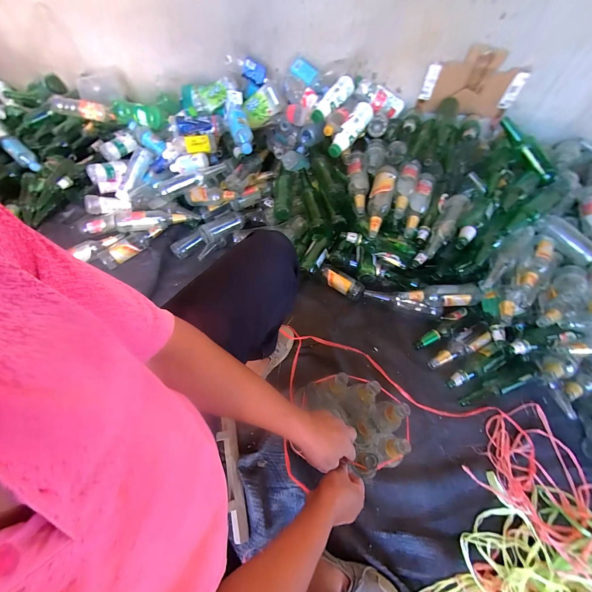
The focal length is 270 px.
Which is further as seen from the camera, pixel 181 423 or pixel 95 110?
pixel 95 110

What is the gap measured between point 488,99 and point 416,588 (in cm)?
144.6

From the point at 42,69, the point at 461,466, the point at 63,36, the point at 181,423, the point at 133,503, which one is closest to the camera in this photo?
the point at 133,503

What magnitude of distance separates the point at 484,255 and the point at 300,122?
79.2 cm

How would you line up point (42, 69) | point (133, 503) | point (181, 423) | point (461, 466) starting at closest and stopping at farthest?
1. point (133, 503)
2. point (181, 423)
3. point (461, 466)
4. point (42, 69)

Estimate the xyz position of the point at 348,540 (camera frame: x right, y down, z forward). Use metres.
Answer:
(0.122, 0.565, 0.635)

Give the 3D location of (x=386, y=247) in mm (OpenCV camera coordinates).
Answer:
(311, -167, 944)

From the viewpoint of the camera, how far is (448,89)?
37.90 inches

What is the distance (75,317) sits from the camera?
0.212 metres

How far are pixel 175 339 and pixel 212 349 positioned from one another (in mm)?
50

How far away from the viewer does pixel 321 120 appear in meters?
0.951

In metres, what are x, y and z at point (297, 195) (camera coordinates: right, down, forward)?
(0.008, -0.387, 1.056)

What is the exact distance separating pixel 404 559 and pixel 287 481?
0.994ft

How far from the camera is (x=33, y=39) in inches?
41.54

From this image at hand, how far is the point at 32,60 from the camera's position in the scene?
112.2 centimetres

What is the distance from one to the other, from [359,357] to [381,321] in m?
0.161

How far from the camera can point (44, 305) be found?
194 mm

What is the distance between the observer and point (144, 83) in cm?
107.7

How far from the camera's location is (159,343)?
1.107 feet

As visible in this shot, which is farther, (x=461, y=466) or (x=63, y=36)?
(x=63, y=36)

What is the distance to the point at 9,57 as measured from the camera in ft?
3.705

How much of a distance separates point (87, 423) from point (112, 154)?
1.219 meters
